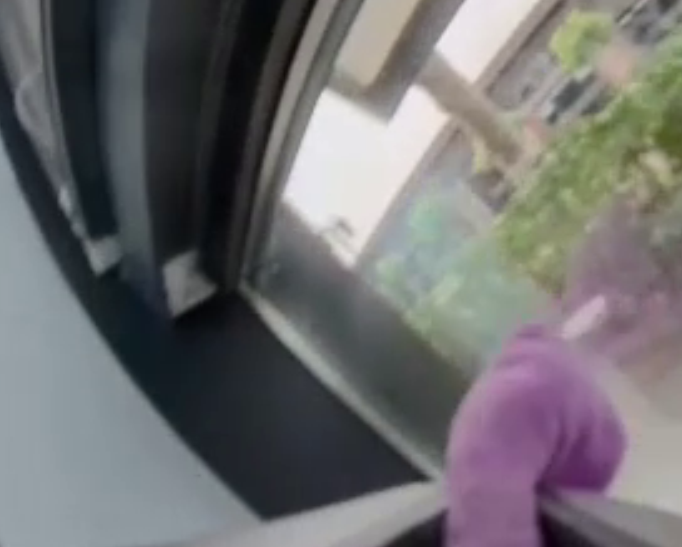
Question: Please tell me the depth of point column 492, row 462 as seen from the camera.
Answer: Roughly 8.8 centimeters from the viewpoint.

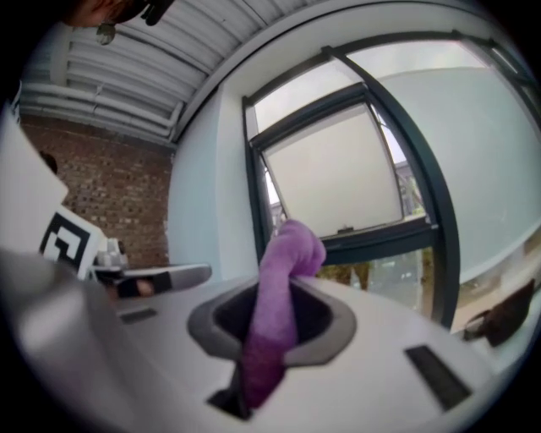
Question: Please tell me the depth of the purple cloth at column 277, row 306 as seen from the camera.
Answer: Roughly 7.9 centimeters from the viewpoint.

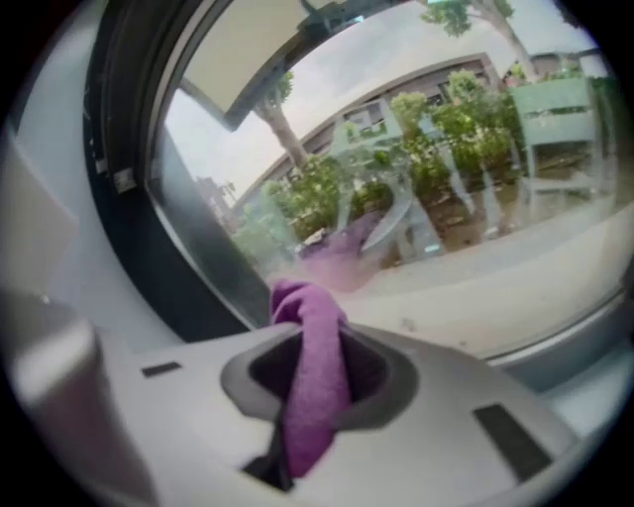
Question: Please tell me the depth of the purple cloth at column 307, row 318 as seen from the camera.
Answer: Roughly 9.9 centimeters from the viewpoint.

